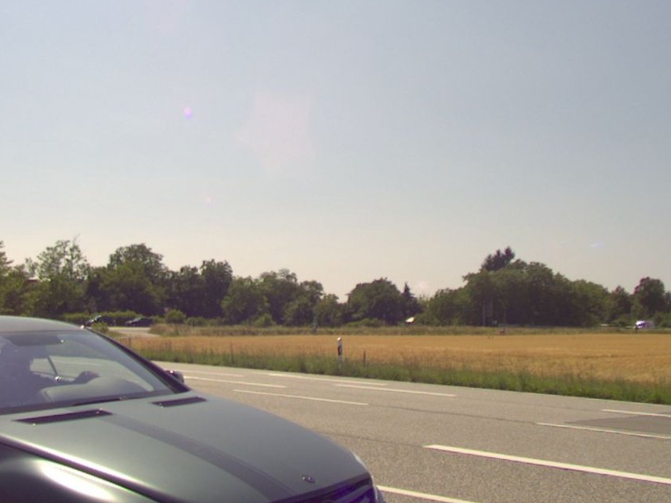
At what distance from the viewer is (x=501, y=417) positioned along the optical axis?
1246cm

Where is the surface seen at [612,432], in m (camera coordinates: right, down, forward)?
(3.52, 2.30, 10.84)

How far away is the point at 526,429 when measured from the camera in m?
10.8

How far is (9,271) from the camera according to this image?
170ft

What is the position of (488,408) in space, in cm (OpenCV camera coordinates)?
(258, 265, 1413)

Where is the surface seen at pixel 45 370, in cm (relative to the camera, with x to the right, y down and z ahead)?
(-206, 82, 542)

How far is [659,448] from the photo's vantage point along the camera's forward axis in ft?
30.5

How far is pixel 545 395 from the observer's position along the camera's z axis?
1863 centimetres

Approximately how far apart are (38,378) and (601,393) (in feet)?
48.7

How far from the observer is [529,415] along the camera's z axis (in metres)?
13.2

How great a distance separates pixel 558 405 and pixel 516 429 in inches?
207

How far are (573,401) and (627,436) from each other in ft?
22.5

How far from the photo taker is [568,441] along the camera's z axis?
9708 mm

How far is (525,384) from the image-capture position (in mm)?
19230

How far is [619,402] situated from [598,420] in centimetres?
519

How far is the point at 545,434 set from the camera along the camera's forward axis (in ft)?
33.3
